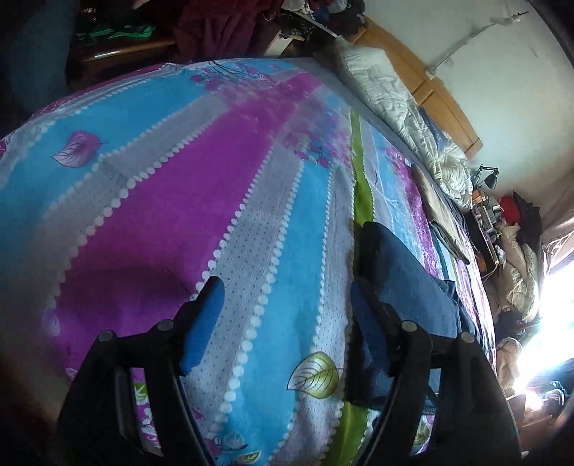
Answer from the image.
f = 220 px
1. Nearer to camera: the spot at (276, 263), or the spot at (430, 327)?
spot at (276, 263)
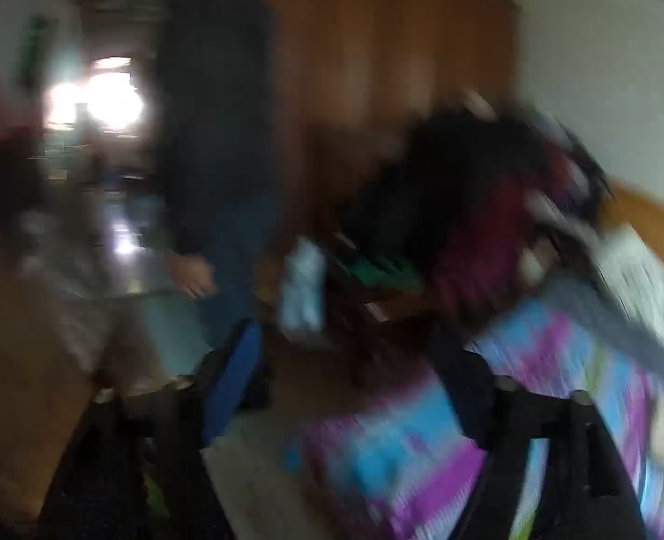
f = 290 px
2. Nearer to camera: the spot at (582, 317), or the spot at (495, 351)?
spot at (495, 351)
